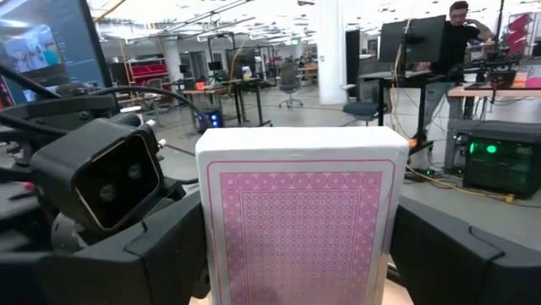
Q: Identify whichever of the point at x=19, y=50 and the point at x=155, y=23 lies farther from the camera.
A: point at x=155, y=23
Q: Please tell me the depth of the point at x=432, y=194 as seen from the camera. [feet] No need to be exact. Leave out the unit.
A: 8
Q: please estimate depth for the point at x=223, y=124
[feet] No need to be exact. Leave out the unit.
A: 17
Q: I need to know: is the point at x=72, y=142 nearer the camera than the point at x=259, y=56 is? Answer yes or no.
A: yes
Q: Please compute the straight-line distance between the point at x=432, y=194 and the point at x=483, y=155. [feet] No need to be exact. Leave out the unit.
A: 2
